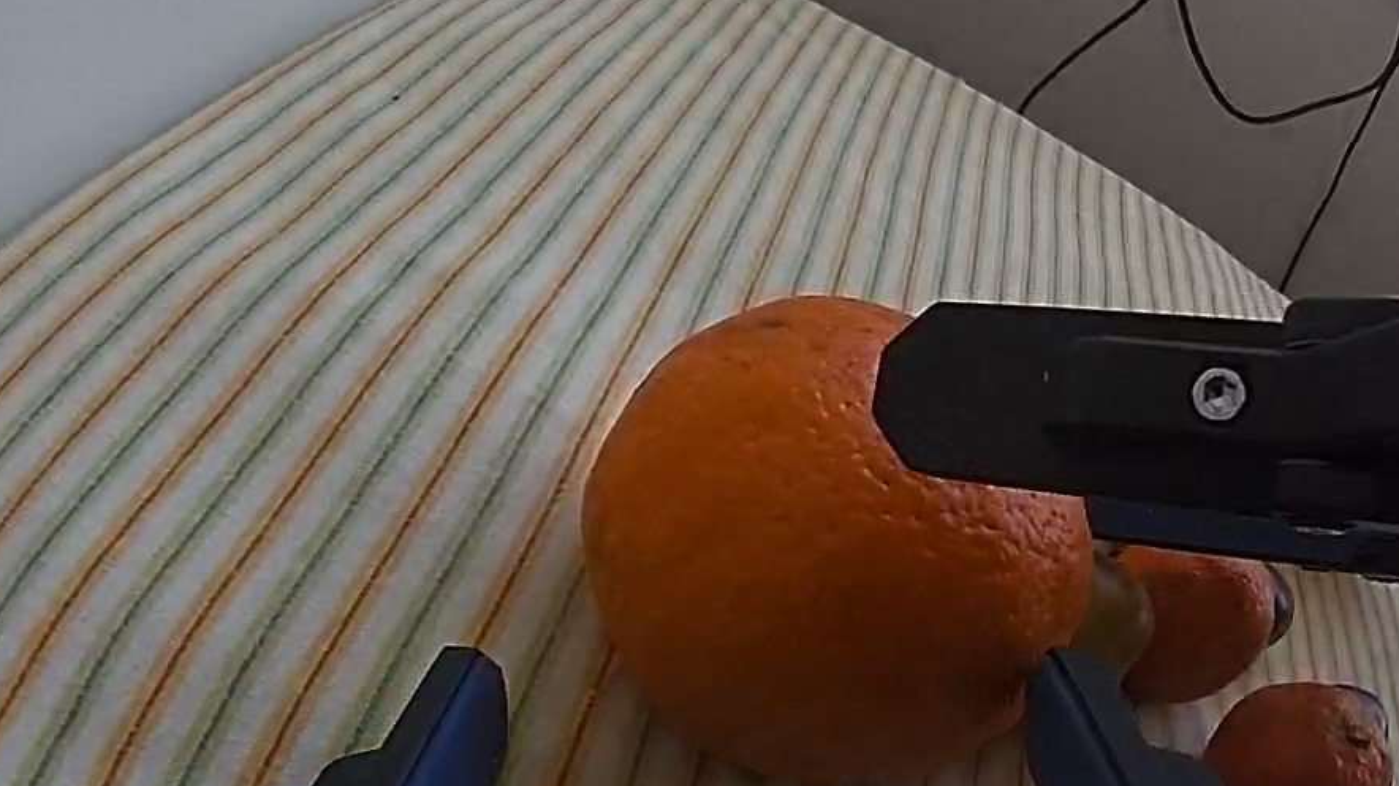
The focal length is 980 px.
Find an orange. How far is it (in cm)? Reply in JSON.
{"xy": [818, 611], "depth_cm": 10.9}
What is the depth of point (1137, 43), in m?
0.486
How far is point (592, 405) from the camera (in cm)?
17.1
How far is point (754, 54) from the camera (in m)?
0.297
